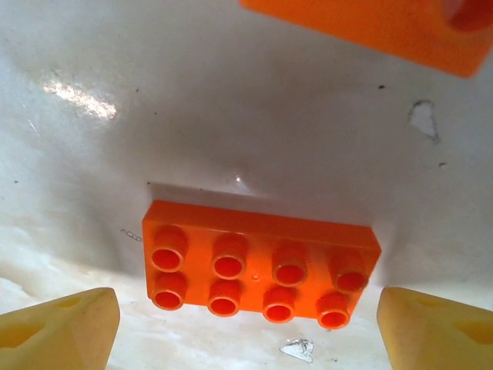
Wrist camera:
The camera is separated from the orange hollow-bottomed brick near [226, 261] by 81 mm.
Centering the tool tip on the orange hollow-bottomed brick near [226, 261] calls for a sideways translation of 6 mm to the left.
